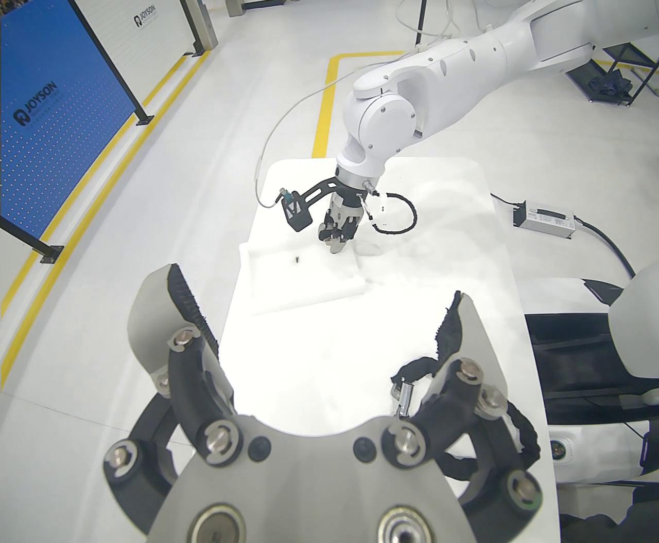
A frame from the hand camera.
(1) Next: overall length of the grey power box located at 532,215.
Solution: ~29 centimetres.
